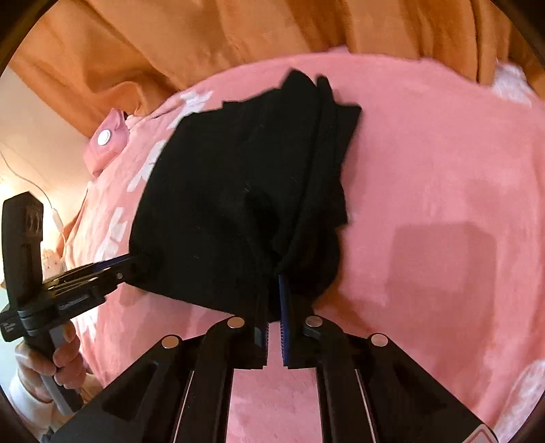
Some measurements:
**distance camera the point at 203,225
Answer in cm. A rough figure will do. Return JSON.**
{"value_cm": 16}

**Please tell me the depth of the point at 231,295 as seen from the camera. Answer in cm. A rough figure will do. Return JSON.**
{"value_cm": 14}

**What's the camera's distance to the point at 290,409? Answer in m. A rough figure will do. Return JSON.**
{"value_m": 0.10}

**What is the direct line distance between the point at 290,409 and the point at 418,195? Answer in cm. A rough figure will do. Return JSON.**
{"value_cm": 17}

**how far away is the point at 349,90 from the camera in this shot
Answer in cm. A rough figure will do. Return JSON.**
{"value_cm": 19}

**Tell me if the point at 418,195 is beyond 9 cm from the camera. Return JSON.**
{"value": true}

